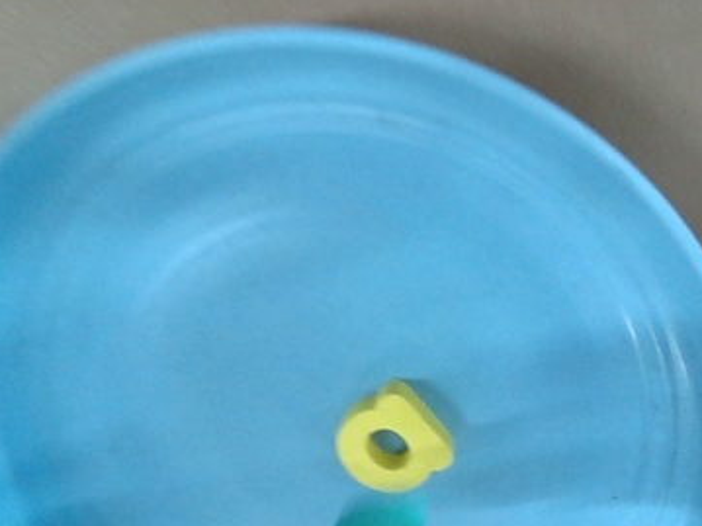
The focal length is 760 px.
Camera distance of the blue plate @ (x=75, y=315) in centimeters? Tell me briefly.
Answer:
The blue plate @ (x=75, y=315) sits about 19.1 cm away.
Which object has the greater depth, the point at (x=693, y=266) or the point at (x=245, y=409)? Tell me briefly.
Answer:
Looks like the point at (x=245, y=409).
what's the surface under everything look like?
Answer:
plain and greyish-brown
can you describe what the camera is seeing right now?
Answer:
a big round blue plate fills most of the view, resting on a plain greyish-brown surface. on it is a small yellow piece shaped like a lowercase letter a, and a bit of something teal peeks in at the bottom edge.
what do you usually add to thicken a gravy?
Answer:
flour or cornstarch
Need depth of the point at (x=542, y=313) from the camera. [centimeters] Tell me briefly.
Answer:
17.0 cm from the camera.
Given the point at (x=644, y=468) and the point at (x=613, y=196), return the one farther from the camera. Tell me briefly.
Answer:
The point at (x=644, y=468).
